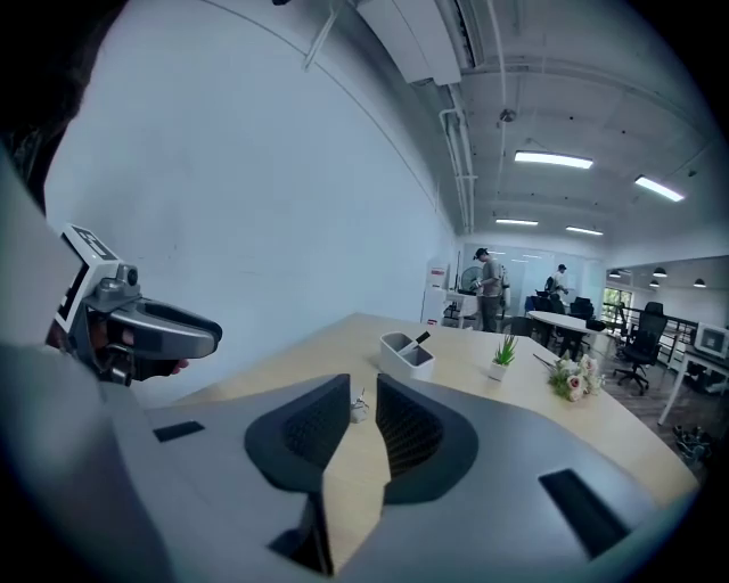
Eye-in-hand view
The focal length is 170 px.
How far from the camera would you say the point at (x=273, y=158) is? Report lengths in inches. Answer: 21.0 inches
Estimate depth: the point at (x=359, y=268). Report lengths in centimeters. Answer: 110.1 centimeters
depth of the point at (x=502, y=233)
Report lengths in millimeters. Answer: 3933 millimeters
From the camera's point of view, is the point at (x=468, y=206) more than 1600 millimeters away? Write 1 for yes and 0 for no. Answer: 1
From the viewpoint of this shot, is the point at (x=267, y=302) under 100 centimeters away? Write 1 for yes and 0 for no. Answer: 1
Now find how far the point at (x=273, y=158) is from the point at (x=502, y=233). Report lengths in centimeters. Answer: 558.2 centimeters
